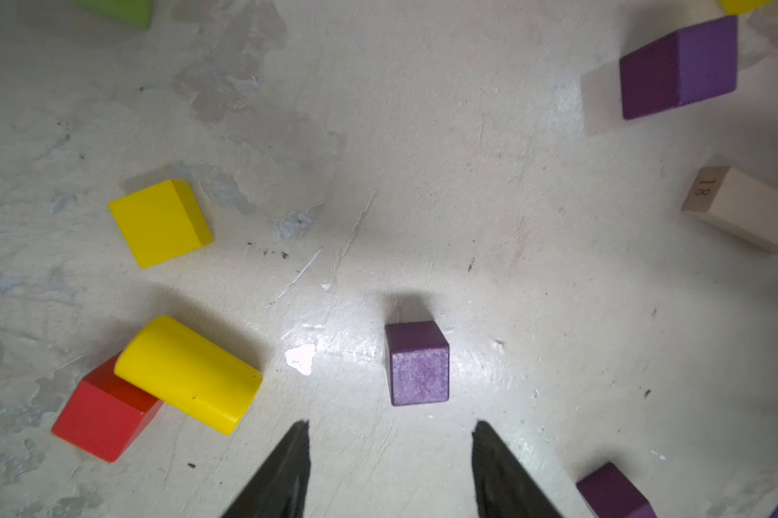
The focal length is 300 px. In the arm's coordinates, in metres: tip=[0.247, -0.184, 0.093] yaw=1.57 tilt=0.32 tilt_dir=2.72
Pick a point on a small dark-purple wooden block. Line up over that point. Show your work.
Small dark-purple wooden block: at (417, 341)
Spot straight below the gripper: (374, 331)
Offset right in the image ≈ 0.020 m
Offset up in the image ≈ 0.003 m
Image right, in the arm's axes = (cos(yaw), sin(yaw)) = (cos(1.57), sin(1.57)) = (0.001, 1.000)
Image up, in the arm's axes = (-sin(yaw), cos(yaw)) = (-1.000, 0.001)
Move = offset right × image right + offset up × image up = 0.020 × (0.001, 1.000) + 0.003 × (-1.000, 0.001) = (-0.003, 0.020) m
Goal = tip + move = (0.247, -0.184) + (-0.003, 0.020) = (0.244, -0.164) m
Length of the move = √((-0.003)² + 0.020²) = 0.02022 m
Lined up before the move (within 0.02 m)? 0.02022 ≥ 0.02, so no
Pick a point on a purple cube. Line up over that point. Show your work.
Purple cube: at (682, 70)
Spot straight below the gripper: (374, 331)
Offset right in the image ≈ 0.134 m
Offset up in the image ≈ 0.120 m
Image right, in the arm's axes = (cos(yaw), sin(yaw)) = (cos(1.57), sin(1.57)) = (0.001, 1.000)
Image up, in the arm's axes = (-sin(yaw), cos(yaw)) = (-1.000, 0.001)
Move = offset right × image right + offset up × image up = 0.134 × (0.001, 1.000) + 0.120 × (-1.000, 0.001) = (-0.120, 0.134) m
Goal = tip + move = (0.247, -0.184) + (-0.120, 0.134) = (0.127, -0.050) m
Length of the move = √((-0.120)² + 0.134²) = 0.180 m
Lined up before the move (within 0.02 m)? 0.180 ≥ 0.02, so no
